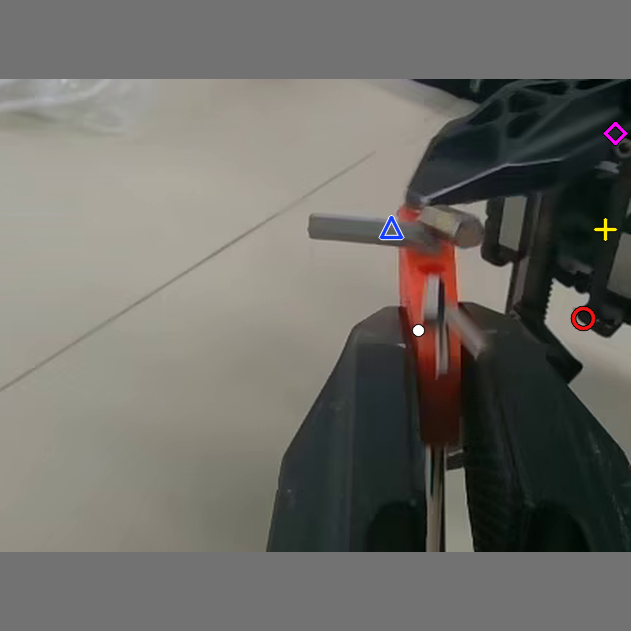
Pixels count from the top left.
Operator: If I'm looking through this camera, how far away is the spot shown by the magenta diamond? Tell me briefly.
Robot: Roughly 5.7 inches.
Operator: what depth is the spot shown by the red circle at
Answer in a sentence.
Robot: It's 7.1 inches away.
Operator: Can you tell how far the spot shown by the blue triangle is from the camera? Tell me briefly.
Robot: Somewhere near 3.8 inches.
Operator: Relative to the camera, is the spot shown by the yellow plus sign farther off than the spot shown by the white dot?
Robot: yes
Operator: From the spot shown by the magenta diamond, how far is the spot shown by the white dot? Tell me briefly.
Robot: Straight line: 3.9 inches.
